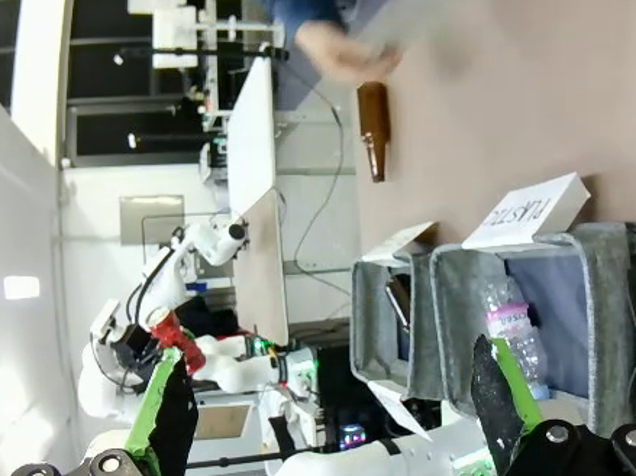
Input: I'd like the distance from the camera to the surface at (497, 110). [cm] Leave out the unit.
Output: 65.2
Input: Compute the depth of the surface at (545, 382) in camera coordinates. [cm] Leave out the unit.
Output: 56.0
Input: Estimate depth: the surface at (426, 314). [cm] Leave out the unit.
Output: 67.0
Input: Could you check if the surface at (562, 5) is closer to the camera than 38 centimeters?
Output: No.
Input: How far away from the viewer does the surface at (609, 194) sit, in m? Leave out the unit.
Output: 0.466
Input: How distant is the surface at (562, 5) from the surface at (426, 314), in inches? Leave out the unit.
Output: 16.3
